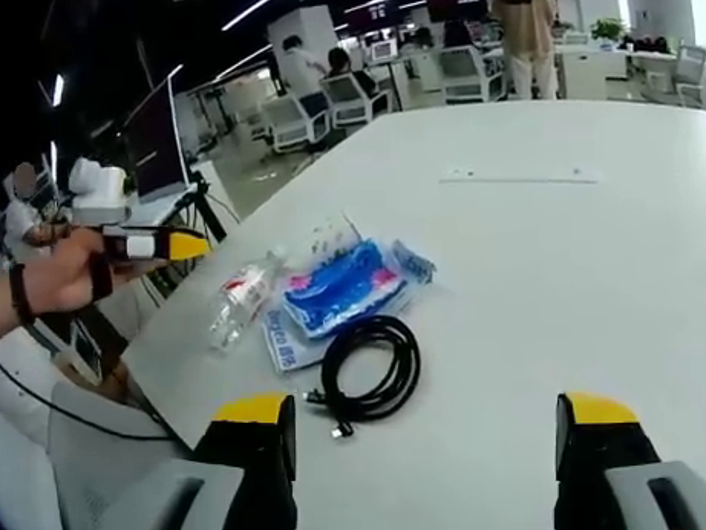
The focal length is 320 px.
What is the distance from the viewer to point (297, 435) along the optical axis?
0.273 m

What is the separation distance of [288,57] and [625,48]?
3676mm

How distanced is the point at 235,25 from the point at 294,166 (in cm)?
372.3

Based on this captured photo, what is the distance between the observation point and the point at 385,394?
10.35 inches

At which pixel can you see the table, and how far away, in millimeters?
(647, 264), 250 millimeters

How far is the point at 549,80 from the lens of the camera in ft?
6.257

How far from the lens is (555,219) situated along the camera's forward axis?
1.212 feet

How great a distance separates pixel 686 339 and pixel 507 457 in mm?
203

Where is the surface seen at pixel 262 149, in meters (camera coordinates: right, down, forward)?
(-1.460, -1.750, 4.677)

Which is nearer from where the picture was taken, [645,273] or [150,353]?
[645,273]

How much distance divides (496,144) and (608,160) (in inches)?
9.84

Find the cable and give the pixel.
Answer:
(368, 368)

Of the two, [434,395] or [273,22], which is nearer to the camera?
[434,395]

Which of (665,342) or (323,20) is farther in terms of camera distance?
(323,20)

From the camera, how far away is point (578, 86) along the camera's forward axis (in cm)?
204.9

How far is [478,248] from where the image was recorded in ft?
1.255

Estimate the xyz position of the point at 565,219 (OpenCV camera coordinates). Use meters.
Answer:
(0.281, -0.060, 0.361)

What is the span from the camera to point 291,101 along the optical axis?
287.5 cm

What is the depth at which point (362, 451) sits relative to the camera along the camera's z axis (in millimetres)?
240
